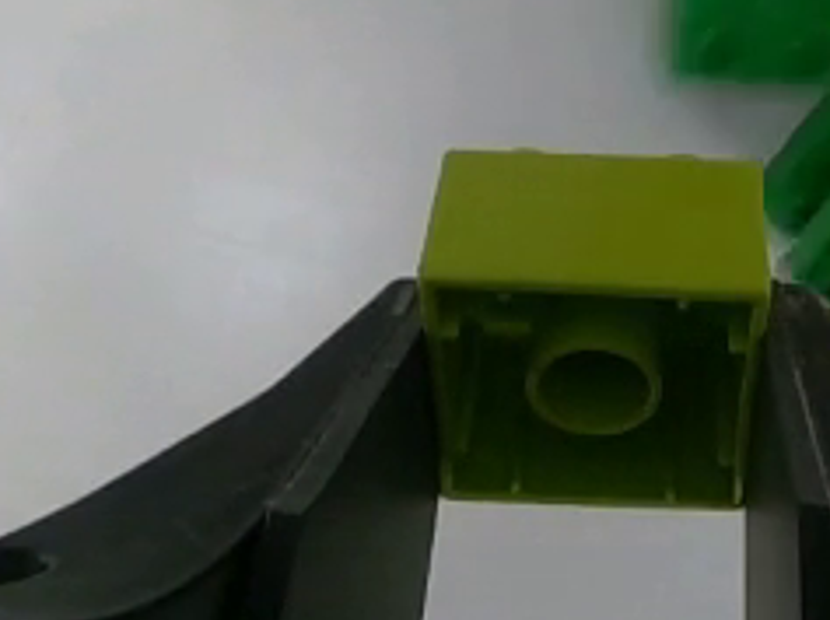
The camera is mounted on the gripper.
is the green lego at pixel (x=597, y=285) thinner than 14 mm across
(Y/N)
N

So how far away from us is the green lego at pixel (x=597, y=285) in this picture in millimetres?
roughly 126 mm

